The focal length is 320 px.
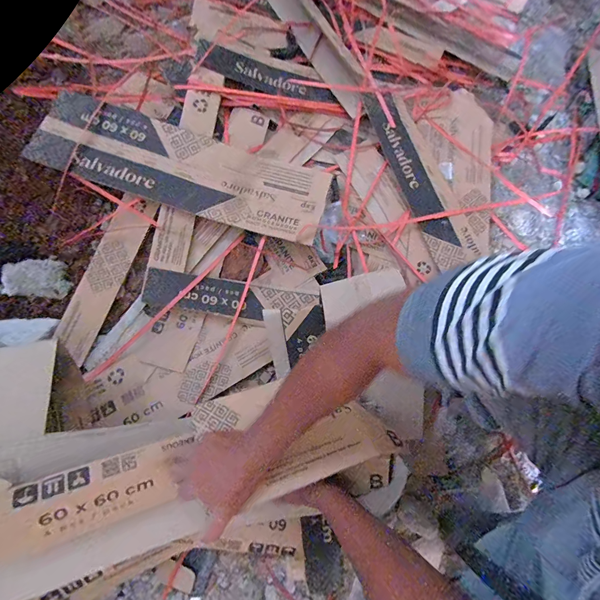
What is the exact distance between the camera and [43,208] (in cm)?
63.5

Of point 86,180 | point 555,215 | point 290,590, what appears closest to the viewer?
point 290,590

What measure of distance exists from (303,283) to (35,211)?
0.55 meters

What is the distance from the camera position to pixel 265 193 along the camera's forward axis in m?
0.68

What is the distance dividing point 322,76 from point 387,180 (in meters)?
0.31

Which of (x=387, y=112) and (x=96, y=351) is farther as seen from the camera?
(x=387, y=112)

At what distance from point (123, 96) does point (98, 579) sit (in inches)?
36.57

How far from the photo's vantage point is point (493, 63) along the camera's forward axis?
802mm

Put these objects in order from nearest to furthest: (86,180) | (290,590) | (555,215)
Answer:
1. (290,590)
2. (86,180)
3. (555,215)

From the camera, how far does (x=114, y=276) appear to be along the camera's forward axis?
0.67m

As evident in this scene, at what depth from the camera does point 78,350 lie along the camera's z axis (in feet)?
2.04

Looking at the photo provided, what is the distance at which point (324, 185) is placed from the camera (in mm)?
667

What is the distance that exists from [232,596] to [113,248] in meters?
0.68

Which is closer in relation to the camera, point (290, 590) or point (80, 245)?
point (290, 590)

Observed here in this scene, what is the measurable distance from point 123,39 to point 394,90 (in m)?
0.68

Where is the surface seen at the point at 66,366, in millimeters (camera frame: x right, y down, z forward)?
(-380, 108, 525)

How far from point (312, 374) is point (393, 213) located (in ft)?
1.31

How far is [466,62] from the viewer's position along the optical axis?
31.37 inches

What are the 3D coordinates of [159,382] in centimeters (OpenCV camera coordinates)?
(-27.6, 16.1, 63.2)

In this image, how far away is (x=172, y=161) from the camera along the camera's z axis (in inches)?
25.86

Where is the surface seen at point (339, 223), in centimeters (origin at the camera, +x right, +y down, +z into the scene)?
(8.6, -16.7, 69.8)

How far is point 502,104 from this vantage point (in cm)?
79.4
